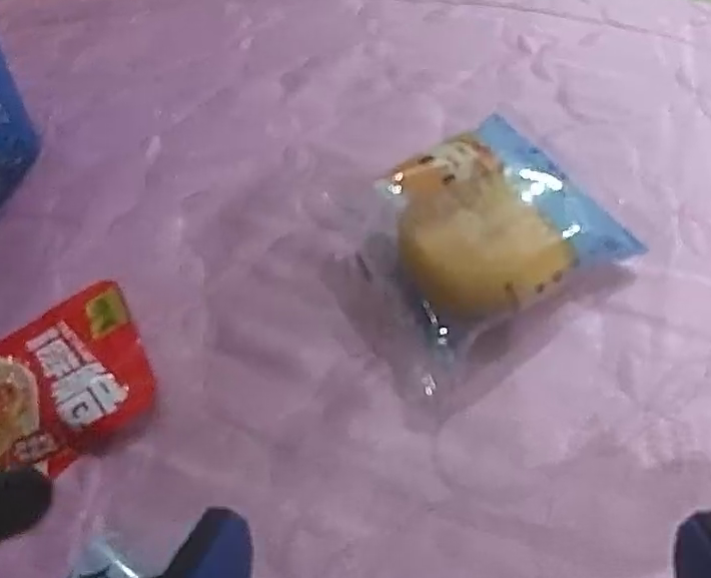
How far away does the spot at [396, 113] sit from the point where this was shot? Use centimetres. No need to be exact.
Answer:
It's roughly 23 cm from the lens.
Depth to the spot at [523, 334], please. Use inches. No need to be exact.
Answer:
The depth is 7 in.
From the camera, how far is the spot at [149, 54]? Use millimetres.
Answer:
Somewhere near 293 mm.
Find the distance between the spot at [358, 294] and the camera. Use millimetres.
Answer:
187 mm from the camera.
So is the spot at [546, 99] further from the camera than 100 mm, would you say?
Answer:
Yep.
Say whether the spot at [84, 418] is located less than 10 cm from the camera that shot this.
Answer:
Nope.
